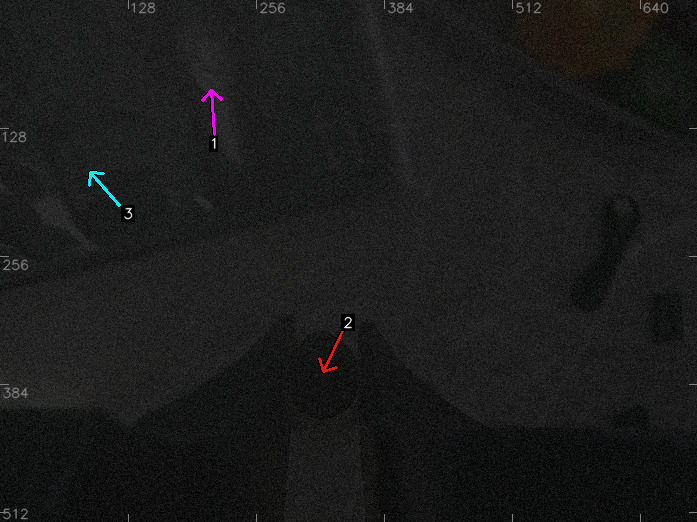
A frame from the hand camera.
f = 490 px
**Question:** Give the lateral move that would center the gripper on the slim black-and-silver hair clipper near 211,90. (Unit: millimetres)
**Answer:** Left: 74 millimeters

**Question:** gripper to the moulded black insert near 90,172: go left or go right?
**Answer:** Left

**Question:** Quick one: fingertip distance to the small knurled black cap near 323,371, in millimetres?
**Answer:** 32 millimeters

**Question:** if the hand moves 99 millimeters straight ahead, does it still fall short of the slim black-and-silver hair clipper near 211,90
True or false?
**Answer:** True

